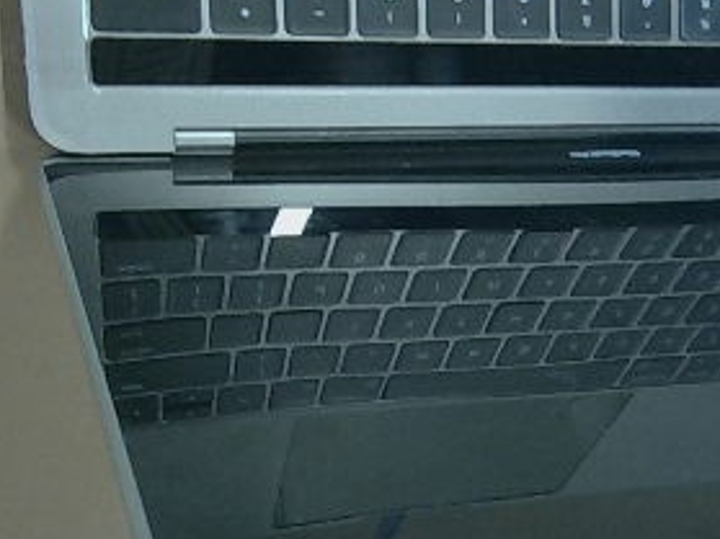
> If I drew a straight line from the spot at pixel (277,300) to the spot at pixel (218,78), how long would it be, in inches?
3.3
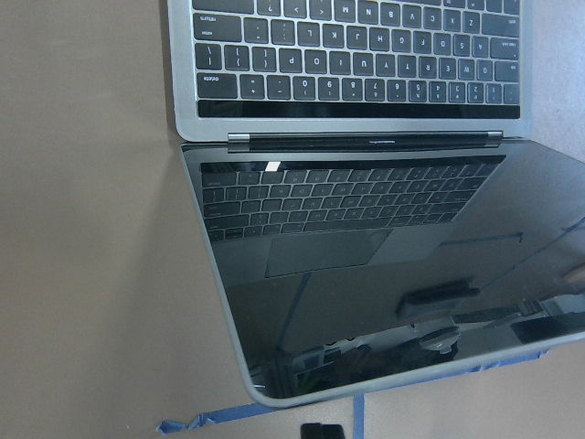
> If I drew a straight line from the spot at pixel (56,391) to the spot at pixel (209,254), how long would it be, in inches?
7.4
